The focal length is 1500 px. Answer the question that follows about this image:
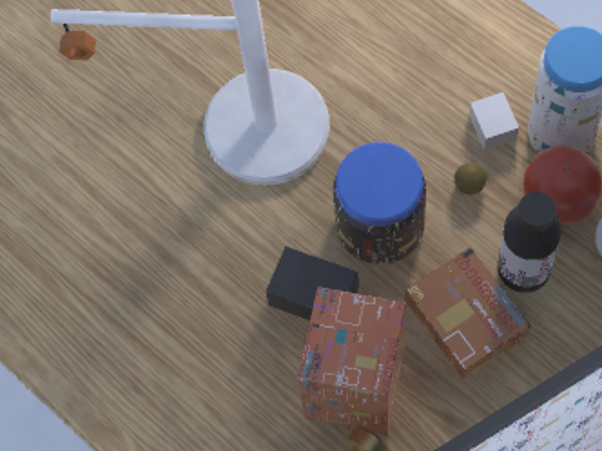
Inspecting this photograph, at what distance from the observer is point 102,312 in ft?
4.344

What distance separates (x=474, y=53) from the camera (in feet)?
4.597

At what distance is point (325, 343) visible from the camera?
3.856 feet

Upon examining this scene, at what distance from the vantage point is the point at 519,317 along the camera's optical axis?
1.273 meters

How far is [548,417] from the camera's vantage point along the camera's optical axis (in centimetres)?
84.4

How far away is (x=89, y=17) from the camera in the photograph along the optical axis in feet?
3.937

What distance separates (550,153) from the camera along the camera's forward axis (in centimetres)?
129.6

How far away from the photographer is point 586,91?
1.226 meters

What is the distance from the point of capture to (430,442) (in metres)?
1.264

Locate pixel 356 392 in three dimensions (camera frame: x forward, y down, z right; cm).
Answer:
(116.6, 12.9, 4.3)

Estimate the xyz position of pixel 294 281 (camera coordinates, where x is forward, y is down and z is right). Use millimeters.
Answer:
(1284, 48, -5)
